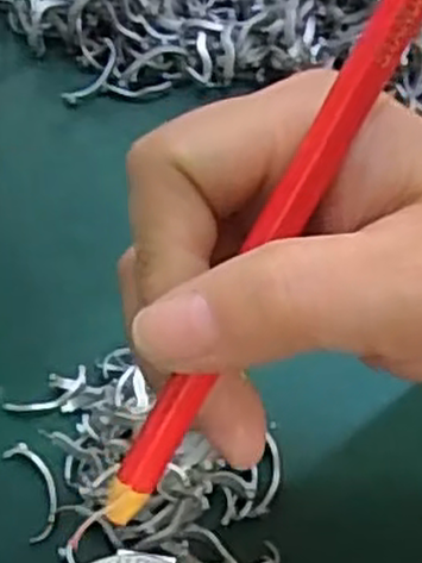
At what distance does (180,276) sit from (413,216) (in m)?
0.05

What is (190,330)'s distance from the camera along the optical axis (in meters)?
0.17

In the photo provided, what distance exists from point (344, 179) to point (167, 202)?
0.04m

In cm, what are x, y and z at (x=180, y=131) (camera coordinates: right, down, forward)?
(-0.6, -3.0, 18.2)

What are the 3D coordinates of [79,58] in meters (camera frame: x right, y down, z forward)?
(-0.061, -0.103, 0.419)

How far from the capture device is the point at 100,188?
383 millimetres

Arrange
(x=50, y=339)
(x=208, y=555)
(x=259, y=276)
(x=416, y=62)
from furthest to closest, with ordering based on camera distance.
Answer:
(x=416, y=62) → (x=50, y=339) → (x=208, y=555) → (x=259, y=276)

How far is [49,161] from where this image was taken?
0.39 metres

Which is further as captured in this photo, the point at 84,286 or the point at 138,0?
the point at 138,0

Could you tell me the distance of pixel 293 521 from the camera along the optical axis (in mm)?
286

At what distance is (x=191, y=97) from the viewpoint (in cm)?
41.1

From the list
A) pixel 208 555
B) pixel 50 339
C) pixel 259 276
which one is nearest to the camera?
pixel 259 276

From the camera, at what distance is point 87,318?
34.0 centimetres

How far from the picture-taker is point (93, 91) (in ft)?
1.33

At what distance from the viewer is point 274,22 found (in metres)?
0.40

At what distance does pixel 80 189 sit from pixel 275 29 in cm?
10.9

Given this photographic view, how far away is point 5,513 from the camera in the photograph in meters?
0.29

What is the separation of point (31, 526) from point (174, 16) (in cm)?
23.6

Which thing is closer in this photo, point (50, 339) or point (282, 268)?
point (282, 268)

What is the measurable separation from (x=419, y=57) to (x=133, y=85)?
12.5 cm

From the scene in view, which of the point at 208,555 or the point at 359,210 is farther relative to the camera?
the point at 208,555

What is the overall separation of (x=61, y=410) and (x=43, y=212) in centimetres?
9.7

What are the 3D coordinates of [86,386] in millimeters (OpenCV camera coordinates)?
(-45, 38, 320)
